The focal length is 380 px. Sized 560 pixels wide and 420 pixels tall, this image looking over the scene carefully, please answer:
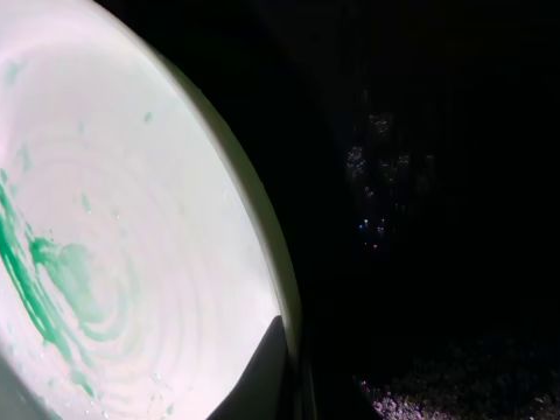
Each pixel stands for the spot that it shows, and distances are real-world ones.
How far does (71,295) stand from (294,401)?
11.3 centimetres

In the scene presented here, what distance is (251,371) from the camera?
0.070m

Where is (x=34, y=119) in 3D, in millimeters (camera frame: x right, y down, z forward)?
(-86, -32, 135)

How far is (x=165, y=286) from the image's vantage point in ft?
0.380

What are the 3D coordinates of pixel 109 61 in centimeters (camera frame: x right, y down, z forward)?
(-4.9, -4.3, 10.9)

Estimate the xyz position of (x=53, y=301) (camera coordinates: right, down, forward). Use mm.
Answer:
(-88, 36, 149)

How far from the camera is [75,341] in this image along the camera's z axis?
0.147 m

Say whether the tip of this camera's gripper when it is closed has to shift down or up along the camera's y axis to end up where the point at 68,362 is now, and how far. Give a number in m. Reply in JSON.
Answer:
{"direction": "down", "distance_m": 0.026}

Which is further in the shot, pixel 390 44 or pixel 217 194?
pixel 217 194

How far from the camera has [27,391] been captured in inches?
6.80

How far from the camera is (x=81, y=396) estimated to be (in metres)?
0.154

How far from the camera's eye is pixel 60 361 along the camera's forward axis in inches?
6.14

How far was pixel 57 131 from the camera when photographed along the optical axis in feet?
0.428

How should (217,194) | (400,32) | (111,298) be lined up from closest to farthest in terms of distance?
(400,32), (217,194), (111,298)

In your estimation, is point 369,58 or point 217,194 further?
point 217,194

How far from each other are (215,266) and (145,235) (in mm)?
27

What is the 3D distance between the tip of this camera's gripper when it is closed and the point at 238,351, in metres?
0.019

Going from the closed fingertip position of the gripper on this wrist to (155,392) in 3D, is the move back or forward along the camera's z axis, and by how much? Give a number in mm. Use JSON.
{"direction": "forward", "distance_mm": 33}

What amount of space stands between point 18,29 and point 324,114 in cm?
10.7

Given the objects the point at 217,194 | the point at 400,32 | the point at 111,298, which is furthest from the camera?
the point at 111,298

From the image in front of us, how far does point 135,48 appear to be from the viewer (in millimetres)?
104

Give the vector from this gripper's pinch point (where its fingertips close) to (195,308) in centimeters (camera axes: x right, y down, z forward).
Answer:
(-2.8, -0.6, 1.7)

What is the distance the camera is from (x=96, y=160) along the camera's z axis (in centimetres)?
12.3

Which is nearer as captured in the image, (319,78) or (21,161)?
(319,78)

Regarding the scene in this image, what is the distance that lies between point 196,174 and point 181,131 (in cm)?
1.2

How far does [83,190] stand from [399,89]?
4.18 inches

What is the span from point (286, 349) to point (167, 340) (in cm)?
6.0
